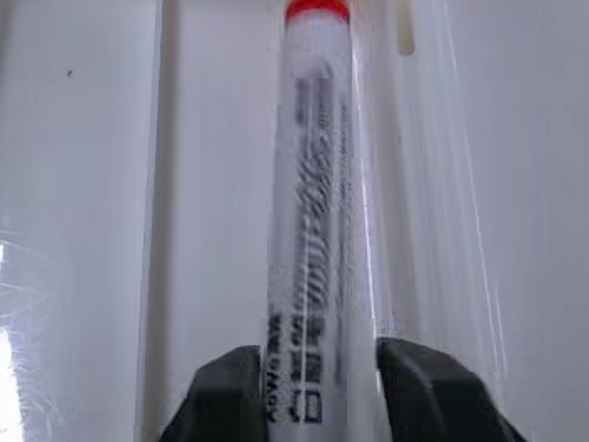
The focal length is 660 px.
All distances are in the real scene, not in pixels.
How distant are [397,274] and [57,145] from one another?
0.229 ft

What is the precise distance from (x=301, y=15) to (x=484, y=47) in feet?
0.147

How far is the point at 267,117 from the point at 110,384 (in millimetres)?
63

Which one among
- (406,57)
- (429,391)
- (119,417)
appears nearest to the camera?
(429,391)

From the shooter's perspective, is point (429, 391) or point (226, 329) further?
point (226, 329)

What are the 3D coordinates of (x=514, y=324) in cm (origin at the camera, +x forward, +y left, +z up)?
(12.3, -4.1, -1.9)

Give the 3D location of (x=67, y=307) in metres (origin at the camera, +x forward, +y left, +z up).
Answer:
(0.113, 0.040, -0.015)

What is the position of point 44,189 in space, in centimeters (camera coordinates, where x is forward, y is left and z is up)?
(12.2, 4.7, 0.6)

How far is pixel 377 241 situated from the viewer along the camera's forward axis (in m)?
0.128

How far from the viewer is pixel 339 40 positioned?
12.1 centimetres

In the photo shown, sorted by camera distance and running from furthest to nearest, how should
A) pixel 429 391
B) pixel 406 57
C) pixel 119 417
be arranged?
pixel 406 57 → pixel 119 417 → pixel 429 391

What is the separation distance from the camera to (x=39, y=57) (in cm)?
13.5

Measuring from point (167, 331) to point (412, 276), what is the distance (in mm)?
47

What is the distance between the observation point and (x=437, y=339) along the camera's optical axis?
12.0 centimetres

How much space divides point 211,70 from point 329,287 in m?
0.062

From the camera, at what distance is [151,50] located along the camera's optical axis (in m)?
0.142

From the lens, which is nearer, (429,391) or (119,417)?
(429,391)

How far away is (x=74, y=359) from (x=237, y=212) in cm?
4.1

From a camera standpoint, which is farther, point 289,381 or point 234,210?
point 234,210

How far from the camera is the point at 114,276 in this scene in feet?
0.387

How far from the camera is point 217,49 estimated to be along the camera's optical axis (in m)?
0.145

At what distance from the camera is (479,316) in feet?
0.401

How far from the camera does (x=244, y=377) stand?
0.084 metres
